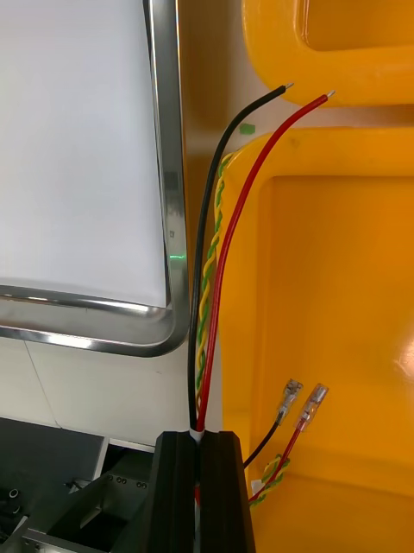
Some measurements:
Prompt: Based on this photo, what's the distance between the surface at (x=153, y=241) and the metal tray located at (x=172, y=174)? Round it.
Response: ~6 centimetres

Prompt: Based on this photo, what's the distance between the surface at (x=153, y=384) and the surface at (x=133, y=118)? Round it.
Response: ~20 centimetres

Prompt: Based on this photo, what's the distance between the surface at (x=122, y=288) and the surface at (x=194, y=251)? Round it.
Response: ~6 centimetres

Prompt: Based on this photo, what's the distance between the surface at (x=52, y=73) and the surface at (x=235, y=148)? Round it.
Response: ~11 centimetres

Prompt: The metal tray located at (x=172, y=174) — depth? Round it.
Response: ~16 centimetres

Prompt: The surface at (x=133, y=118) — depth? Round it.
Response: ~18 centimetres

